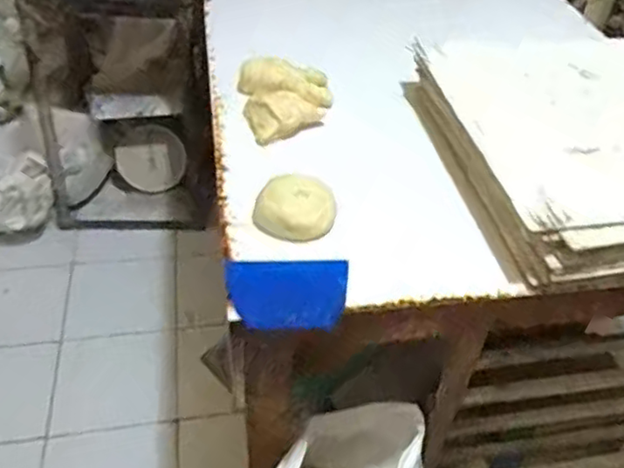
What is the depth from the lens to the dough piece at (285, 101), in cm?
116.6
